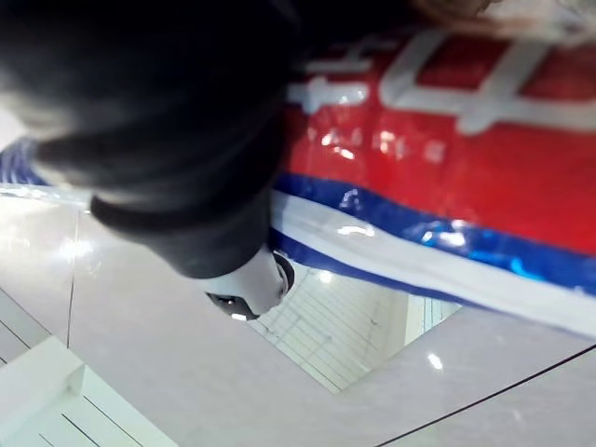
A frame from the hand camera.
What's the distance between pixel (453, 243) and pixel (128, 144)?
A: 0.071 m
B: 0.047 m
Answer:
A: 0.071 m
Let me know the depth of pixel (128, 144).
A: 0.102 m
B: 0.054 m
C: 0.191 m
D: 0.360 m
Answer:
B: 0.054 m
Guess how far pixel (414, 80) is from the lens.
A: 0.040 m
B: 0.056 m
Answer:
B: 0.056 m
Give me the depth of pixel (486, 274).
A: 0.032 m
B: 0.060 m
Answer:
B: 0.060 m
